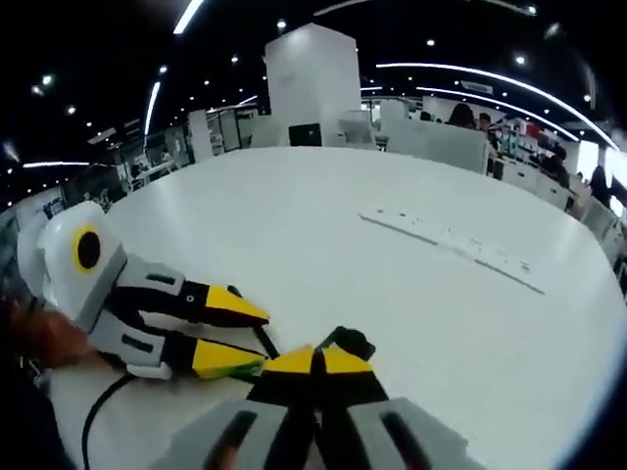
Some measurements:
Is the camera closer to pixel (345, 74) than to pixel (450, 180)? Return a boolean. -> false
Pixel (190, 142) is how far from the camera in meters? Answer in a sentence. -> The camera is 5.221 m from pixel (190, 142).
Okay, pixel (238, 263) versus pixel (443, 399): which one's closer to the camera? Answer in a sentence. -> Pixel (443, 399) is closer.
